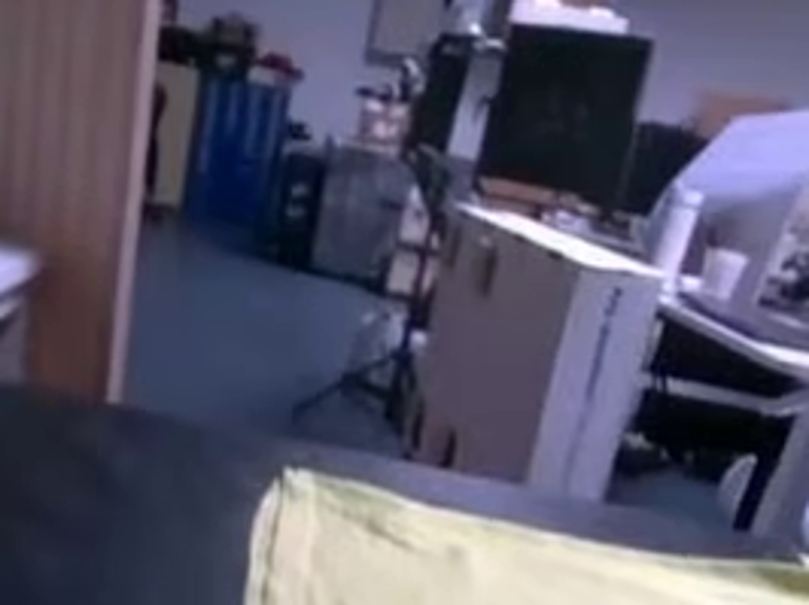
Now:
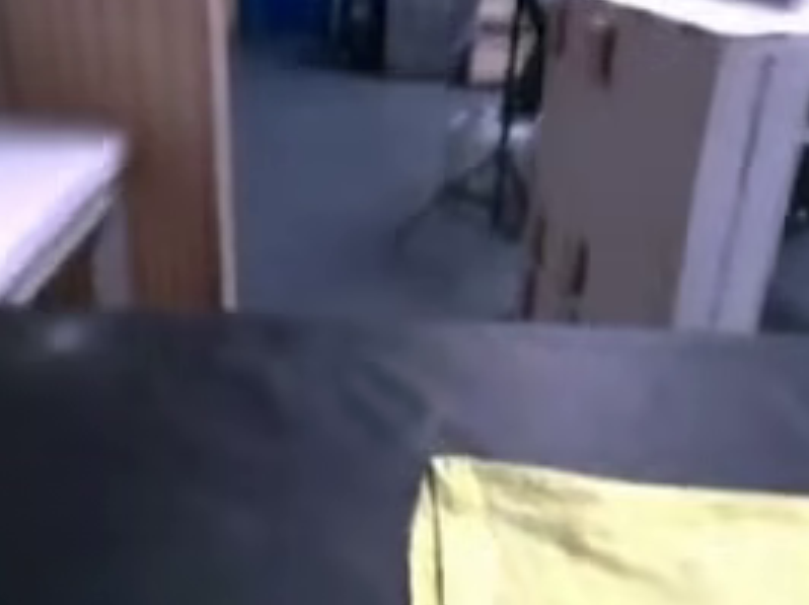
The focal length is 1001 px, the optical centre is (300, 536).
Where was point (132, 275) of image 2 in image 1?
[26, 373]
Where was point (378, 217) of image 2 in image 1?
[280, 391]
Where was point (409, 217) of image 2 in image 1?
[308, 396]
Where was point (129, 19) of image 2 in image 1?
[58, 159]
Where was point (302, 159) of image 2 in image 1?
[217, 329]
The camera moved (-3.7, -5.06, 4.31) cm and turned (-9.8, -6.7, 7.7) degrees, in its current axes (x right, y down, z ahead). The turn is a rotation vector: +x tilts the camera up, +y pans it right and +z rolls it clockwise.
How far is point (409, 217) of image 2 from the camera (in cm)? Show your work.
Same point in image 1: (308, 396)
Lens distortion: small
Corrected for the turn = (308, 396) rotated by (9.8, 6.7, -7.7) degrees = (397, 206)
Shift in x = 397 - 409 = -12 px
Pixels from centre = 397 - 300 = 97 px
Depth = (focal length * move right - pixels from centre * move ahead) / shift = (1001 * (-3.7) - 97 * 4.31) / (-12) = (-3703.7 - 418.07) / (-12) = -4121.77 / (-12) = 343.5 cm
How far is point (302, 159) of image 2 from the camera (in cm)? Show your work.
Same point in image 1: (217, 329)
Lens distortion: small
Corrected for the turn = (217, 329) rotated by (9.8, 6.7, -7.7) degrees = (293, 150)
Shift in x = 293 - 302 = -9 px, too small to triangulate
Depth by eye: about 388.4 cm
